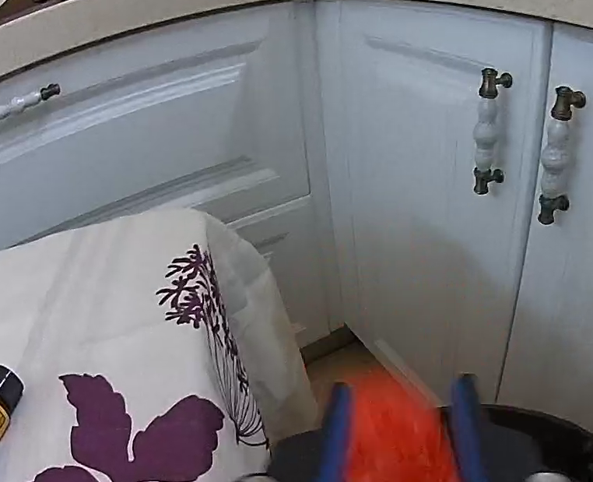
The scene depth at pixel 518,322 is 18.0 inches.
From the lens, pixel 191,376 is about 8.1 inches away.
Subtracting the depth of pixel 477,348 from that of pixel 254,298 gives -4.5 inches.
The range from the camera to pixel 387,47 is 20.1 inches.
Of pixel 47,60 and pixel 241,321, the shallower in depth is pixel 241,321.
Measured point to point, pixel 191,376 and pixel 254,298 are 8.8 inches apart.
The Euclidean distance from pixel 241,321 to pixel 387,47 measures 13.6 inches.
